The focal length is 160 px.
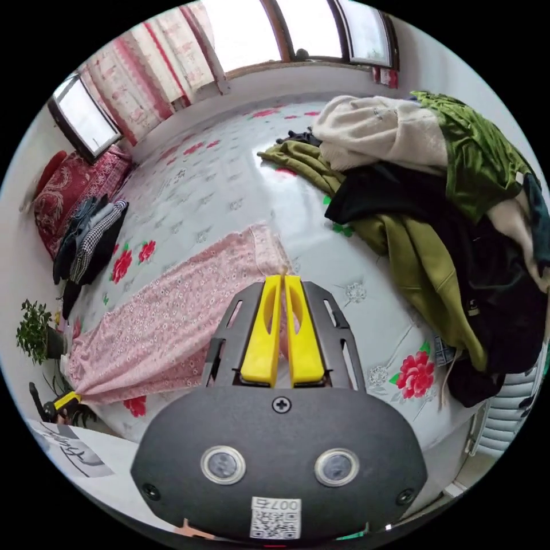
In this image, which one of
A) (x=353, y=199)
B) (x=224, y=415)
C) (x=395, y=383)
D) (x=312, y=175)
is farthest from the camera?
(x=312, y=175)

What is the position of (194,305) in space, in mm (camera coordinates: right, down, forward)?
(-145, 46, 271)

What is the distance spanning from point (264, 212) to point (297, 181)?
0.423 ft

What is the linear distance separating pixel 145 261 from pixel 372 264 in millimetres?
551

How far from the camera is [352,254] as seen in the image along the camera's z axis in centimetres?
25.9

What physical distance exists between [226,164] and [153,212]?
1.058ft

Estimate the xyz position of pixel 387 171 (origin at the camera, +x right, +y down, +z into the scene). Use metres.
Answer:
(0.216, -0.205, 0.220)

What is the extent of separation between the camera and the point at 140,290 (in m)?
0.320

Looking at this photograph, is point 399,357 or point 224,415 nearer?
point 224,415

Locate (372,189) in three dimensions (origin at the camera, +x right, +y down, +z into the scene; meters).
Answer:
(0.171, -0.156, 0.223)

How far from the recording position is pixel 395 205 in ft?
0.622

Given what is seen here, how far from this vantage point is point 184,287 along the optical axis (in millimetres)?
295

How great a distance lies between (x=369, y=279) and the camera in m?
0.237

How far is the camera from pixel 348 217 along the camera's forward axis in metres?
0.253

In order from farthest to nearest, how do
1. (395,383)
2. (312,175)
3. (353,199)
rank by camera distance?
1. (312,175)
2. (353,199)
3. (395,383)

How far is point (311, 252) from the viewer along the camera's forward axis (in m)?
0.274

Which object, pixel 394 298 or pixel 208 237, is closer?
pixel 394 298

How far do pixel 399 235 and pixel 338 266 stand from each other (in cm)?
11.1

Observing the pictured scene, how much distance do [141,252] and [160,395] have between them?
40.0cm

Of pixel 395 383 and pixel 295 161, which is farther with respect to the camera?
pixel 295 161

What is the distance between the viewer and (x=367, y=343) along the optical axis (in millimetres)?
203

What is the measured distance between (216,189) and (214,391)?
496 millimetres

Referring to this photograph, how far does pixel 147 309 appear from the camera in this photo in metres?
0.295
